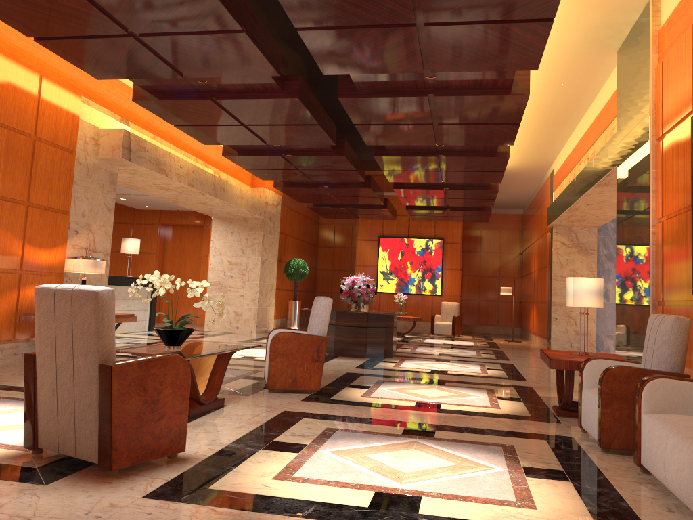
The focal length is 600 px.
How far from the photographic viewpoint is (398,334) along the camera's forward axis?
15.2 m

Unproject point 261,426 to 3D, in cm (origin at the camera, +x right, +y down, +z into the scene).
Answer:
(-62, 139, 438)

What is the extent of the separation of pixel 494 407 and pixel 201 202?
27.1 feet

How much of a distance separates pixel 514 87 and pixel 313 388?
3914 mm

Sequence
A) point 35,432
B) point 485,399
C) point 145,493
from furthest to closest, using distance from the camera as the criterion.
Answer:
point 485,399, point 35,432, point 145,493

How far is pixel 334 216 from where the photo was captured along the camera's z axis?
17.5 meters

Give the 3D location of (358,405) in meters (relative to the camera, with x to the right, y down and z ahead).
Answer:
(0.11, 1.54, 5.45)

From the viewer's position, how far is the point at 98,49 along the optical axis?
5947mm

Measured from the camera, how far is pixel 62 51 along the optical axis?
238 inches

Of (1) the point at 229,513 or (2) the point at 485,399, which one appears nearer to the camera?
(1) the point at 229,513

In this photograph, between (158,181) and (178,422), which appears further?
(158,181)

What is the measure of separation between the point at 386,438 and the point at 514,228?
16737mm

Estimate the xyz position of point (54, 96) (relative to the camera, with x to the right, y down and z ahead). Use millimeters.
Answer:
(-3633, -1735, 7460)

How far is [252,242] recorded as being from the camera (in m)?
14.4

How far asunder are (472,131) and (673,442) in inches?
222

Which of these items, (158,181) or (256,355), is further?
(158,181)

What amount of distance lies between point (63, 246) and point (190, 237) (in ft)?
28.9

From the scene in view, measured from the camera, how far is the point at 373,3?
4.73m

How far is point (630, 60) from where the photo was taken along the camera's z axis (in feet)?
22.5

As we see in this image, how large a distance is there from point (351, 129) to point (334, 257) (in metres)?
9.91

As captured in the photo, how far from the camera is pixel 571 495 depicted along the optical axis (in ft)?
10.3

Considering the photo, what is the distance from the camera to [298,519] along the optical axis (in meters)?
2.61

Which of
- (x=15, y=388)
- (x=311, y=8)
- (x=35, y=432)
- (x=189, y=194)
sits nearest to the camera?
(x=35, y=432)
